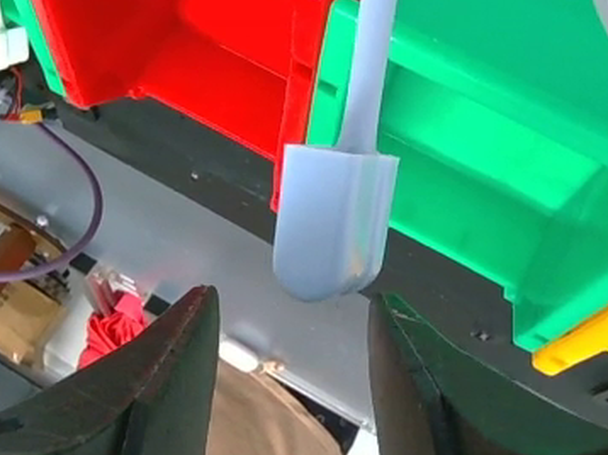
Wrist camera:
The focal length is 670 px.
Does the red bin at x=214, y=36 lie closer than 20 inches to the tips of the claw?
Yes.
